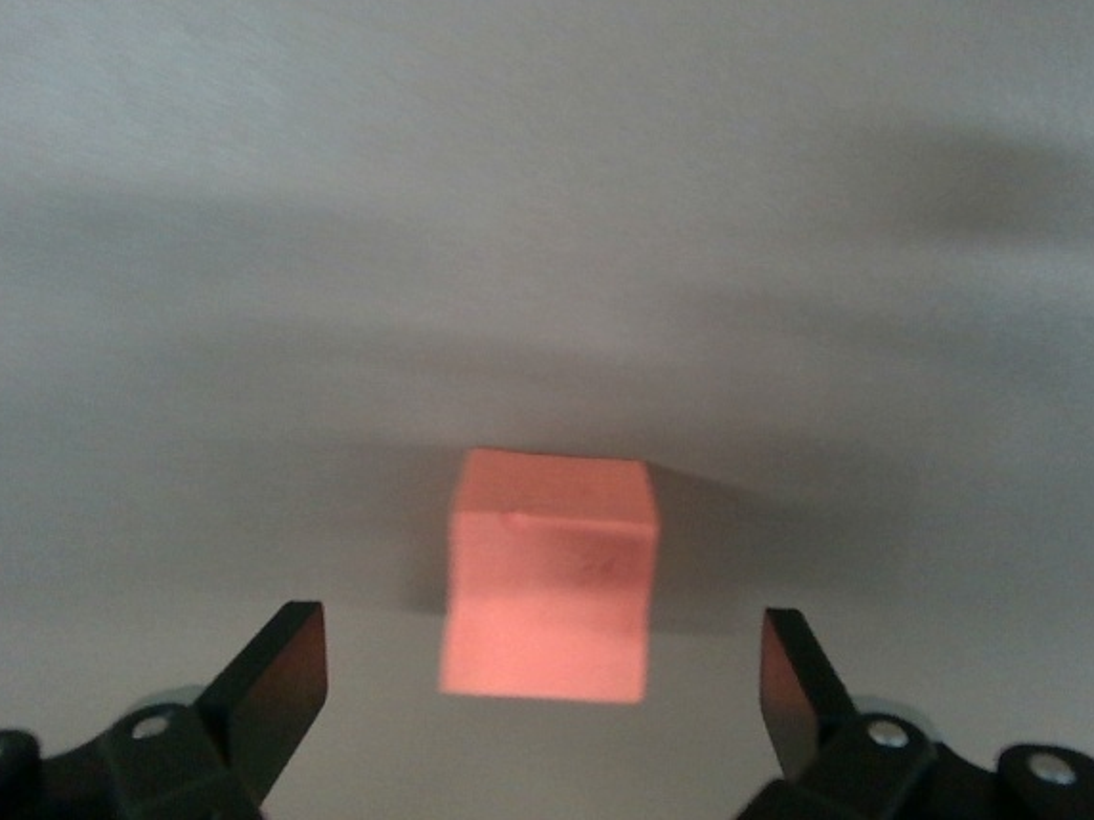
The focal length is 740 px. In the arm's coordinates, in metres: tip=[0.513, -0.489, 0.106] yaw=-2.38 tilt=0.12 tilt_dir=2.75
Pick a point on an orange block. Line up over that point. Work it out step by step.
Orange block: at (549, 576)
Spot straight below the gripper: (547, 542)
Error right in the image ≈ 0.001 m
Error up in the image ≈ -0.011 m
Image right, in the arm's axes = (cos(yaw), sin(yaw)) = (cos(-2.38), sin(-2.38)) = (-0.724, -0.690)
Image up, in the arm's axes = (-sin(yaw), cos(yaw)) = (0.690, -0.724)
Move = error right * image right + error up * image up = 0.001 * (-0.724, -0.690) + (-0.011) * (0.690, -0.724) = (-0.008, 0.007) m
Goal = tip + move = (0.513, -0.489) + (-0.008, 0.007) = (0.505, -0.482) m
Distance to move = sqrt((-0.008)^2 + 0.007^2) = 0.011 m
Lined up already (within 0.02 m)? 0.011 < 0.02, so yes
